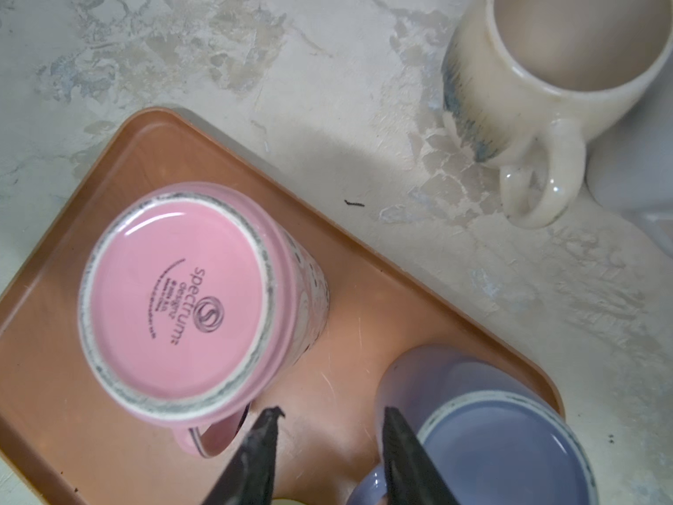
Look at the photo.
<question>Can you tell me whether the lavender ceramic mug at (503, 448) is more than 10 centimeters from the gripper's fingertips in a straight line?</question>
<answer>Nope.</answer>
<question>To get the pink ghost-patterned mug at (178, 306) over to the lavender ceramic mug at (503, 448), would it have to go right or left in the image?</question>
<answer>Right.</answer>
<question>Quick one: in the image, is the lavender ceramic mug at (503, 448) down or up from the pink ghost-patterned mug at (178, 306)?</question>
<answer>Down.</answer>
